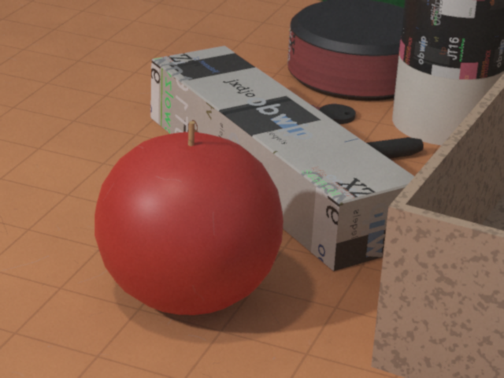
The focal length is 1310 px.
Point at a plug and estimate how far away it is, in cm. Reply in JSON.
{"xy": [398, 146], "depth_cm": 70.0}
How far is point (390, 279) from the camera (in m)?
0.51
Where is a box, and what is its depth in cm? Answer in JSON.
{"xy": [291, 146], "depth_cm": 63.0}
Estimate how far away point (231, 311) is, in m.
0.57
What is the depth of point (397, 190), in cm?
59.8
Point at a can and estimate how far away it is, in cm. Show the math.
Pixel: (346, 48)
Edges: (289, 43), (398, 54)
Span in the image = √((398 - 289)² + (54 - 43)²) = 110 px
Real span ≈ 6.8 cm
Depth = focal length × real span / span in the image = 1310 × 6.8 / 110 = 81.0 cm
